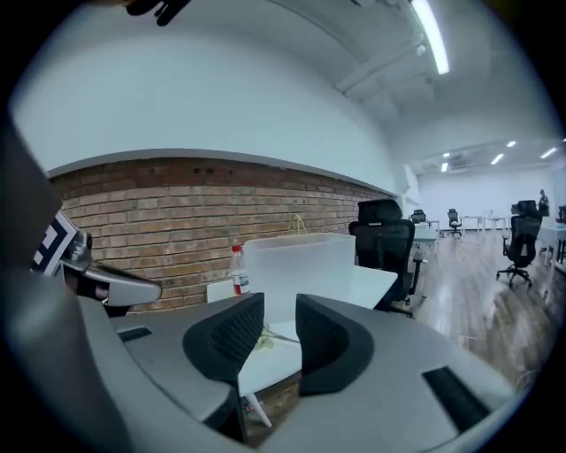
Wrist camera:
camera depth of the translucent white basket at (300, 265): 34.1 cm
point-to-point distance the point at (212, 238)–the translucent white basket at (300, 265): 51.9 cm
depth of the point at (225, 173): 69.1 cm
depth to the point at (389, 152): 191.6 cm
